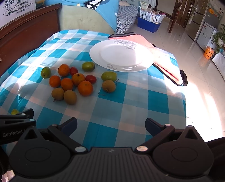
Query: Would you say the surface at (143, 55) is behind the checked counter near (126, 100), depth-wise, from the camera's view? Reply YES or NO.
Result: YES
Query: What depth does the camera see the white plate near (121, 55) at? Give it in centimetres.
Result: 32.0 centimetres
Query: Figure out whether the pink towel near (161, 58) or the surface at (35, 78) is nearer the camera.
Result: the surface at (35, 78)
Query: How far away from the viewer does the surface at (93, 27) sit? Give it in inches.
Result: 17.4 inches
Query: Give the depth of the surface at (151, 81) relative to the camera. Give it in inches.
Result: 10.7 inches
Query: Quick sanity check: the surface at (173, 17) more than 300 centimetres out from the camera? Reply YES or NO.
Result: NO
